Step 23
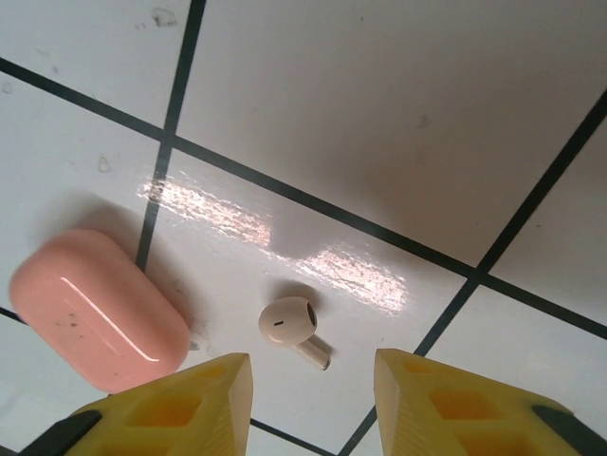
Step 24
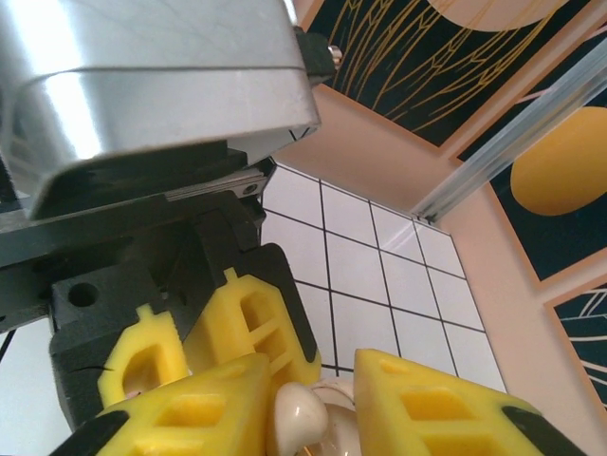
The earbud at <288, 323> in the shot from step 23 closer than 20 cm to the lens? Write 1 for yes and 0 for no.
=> 1
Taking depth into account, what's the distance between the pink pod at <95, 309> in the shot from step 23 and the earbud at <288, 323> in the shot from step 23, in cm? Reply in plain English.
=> The distance separating the pink pod at <95, 309> in the shot from step 23 and the earbud at <288, 323> in the shot from step 23 is roughly 6.0 cm.
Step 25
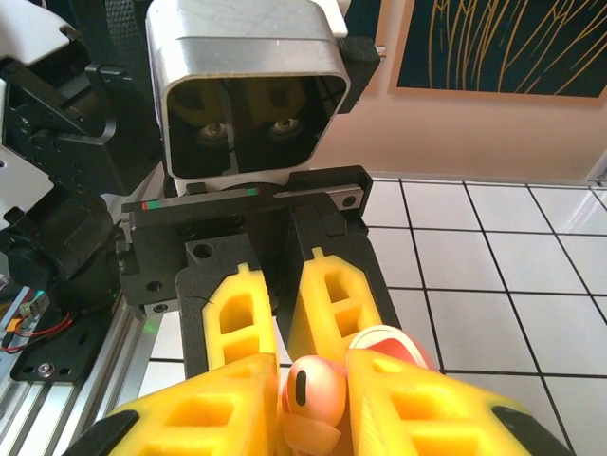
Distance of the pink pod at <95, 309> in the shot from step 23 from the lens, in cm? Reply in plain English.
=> The camera is separated from the pink pod at <95, 309> in the shot from step 23 by 11.6 cm.
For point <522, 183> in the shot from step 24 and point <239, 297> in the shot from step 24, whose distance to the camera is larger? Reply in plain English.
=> Between point <522, 183> in the shot from step 24 and point <239, 297> in the shot from step 24, the object deeper in the scene is point <522, 183> in the shot from step 24.
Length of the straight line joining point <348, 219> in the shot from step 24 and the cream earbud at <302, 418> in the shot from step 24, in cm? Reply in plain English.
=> The straight-line distance between point <348, 219> in the shot from step 24 and the cream earbud at <302, 418> in the shot from step 24 is 51.6 cm.
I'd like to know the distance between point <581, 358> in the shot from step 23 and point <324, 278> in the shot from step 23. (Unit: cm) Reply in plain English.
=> The actual distance between point <581, 358> in the shot from step 23 and point <324, 278> in the shot from step 23 is close to 8.3 cm.
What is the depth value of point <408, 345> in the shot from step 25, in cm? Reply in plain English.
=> The photo places point <408, 345> in the shot from step 25 at a depth of 9.2 cm.
